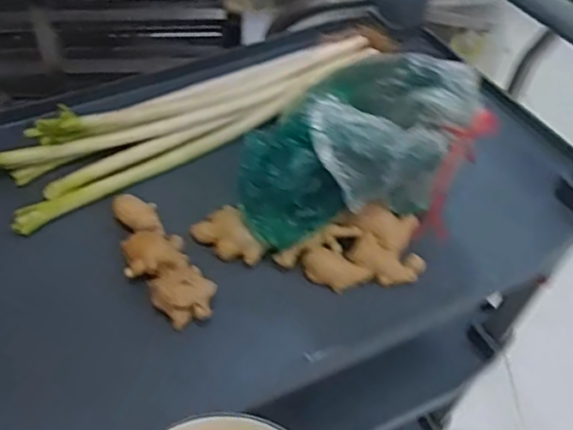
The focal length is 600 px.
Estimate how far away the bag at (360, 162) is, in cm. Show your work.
Opposite edges: (238, 170), (483, 105)
Actual size ≈ 27.9 cm
Size in pixels = sqrt((483 - 238)^2 + (170 - 105)^2) = 253 px
Distance = focal length * actual size / size in pixels = 600 * 27.9 / 253 = 66.2 cm
